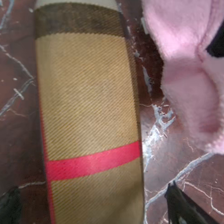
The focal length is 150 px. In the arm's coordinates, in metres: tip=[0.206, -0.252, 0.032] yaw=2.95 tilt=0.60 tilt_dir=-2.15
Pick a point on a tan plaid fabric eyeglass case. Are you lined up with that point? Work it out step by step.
Tan plaid fabric eyeglass case: at (88, 111)
Spot straight below the gripper: (87, 178)
Error right in the picture ≈ -0.007 m
Error up in the picture ≈ 0.046 m
Picture right, in the arm's axes = (cos(yaw), sin(yaw)) = (cos(2.95), sin(2.95)) = (-0.982, 0.190)
Picture up, in the arm's axes = (-sin(yaw), cos(yaw)) = (-0.190, -0.982)
Move = error right · picture right + error up · picture up = -0.007 · (-0.982, 0.190) + 0.046 · (-0.190, -0.982) = (-0.002, -0.047) m
Target = tip + move = (0.206, -0.252) + (-0.002, -0.047) = (0.204, -0.299) m
Length of the move = √((-0.002)² + (-0.047)²) = 0.047 m
Lined up (within 0.02 m)? 0.047 ≥ 0.02, so no
